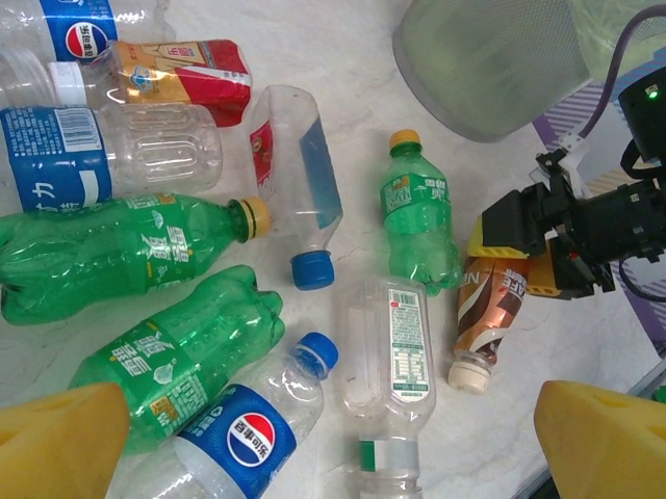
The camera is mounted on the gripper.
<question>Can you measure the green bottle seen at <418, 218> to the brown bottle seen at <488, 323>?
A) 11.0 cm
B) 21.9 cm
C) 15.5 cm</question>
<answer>A) 11.0 cm</answer>
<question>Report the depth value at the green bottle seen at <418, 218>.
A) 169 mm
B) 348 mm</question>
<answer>B) 348 mm</answer>
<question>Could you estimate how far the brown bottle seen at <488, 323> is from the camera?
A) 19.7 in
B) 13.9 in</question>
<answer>B) 13.9 in</answer>
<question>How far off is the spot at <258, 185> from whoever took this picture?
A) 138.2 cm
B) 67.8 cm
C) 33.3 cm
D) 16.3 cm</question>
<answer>C) 33.3 cm</answer>
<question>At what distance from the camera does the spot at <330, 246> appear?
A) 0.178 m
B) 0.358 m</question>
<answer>B) 0.358 m</answer>
